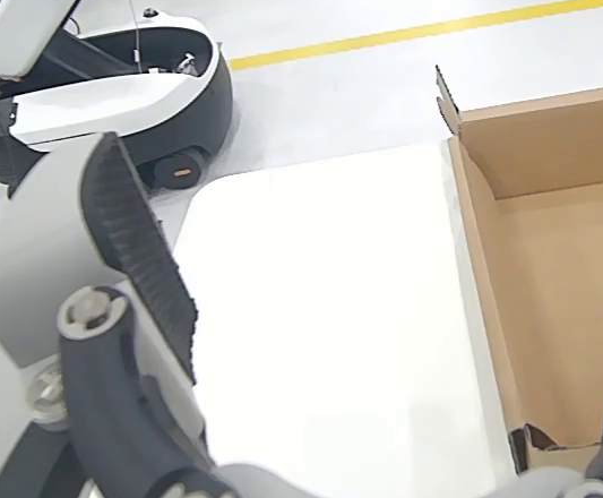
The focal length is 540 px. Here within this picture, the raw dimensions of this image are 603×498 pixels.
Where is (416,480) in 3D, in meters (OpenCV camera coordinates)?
(0.063, 0.124, 0.304)

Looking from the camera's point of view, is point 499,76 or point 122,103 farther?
point 499,76

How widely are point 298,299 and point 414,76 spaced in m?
1.562

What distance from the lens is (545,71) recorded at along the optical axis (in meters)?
1.598

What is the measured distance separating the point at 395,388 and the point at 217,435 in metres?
0.111

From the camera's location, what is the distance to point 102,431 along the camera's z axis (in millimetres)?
81

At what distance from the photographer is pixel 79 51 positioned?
1651 mm

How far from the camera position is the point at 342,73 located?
1.919m

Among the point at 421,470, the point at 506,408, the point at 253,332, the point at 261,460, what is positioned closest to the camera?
the point at 506,408

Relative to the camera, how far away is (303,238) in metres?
0.441

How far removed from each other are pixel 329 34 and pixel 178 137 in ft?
2.959

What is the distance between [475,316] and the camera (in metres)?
0.357

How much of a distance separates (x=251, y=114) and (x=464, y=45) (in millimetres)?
803

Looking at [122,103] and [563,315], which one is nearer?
[563,315]

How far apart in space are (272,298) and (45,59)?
150.7 cm

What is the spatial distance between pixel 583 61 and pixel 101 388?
6.148 feet

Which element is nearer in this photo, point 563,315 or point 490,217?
point 563,315

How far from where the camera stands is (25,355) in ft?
0.320

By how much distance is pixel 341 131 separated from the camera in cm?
169.6

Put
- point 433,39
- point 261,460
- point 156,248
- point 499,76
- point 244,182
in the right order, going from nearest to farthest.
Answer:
point 156,248 < point 261,460 < point 244,182 < point 499,76 < point 433,39

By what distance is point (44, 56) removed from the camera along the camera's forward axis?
1.595 meters

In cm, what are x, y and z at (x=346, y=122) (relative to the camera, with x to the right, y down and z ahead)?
(14.3, -40.6, 172.0)

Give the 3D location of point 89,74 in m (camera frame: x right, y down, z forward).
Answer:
(-0.628, -0.518, 1.644)
